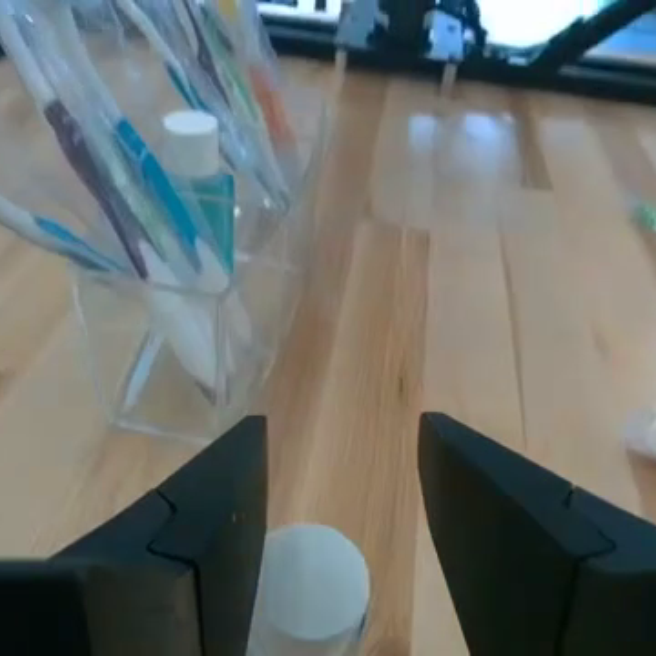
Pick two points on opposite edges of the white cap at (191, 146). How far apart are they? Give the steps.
Physical size ≈ 2.7 cm
Opposite edges: (191, 110), (191, 175)
Apparent size = 175 - 110 = 65 px
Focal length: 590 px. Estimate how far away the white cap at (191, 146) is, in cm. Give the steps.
Depth = focal length · physical size / apparent size = 590 · 2.7 / 65 = 24.5 cm
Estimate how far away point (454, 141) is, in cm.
47.3
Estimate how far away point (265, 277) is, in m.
0.32
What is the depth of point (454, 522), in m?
0.09
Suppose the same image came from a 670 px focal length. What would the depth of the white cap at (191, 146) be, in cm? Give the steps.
Depth = focal length · physical size / apparent size = 670 · 2.7 / 65 = 27.8 cm
